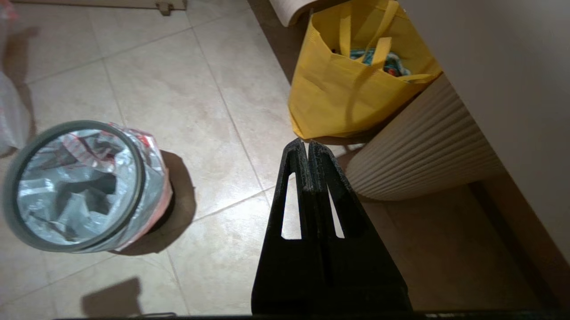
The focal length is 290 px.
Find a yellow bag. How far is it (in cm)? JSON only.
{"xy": [352, 84], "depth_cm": 59.4}
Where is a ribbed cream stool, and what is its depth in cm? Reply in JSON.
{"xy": [423, 151], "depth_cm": 42.9}
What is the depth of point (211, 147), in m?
0.850
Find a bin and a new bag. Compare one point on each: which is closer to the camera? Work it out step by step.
Bin: at (14, 186), depth ≈ 54.1 cm
New bag: at (75, 178), depth ≈ 62.7 cm
Depths: 54.1 < 62.7
Closer: bin
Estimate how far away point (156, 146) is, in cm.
62.8
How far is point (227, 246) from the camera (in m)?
0.779
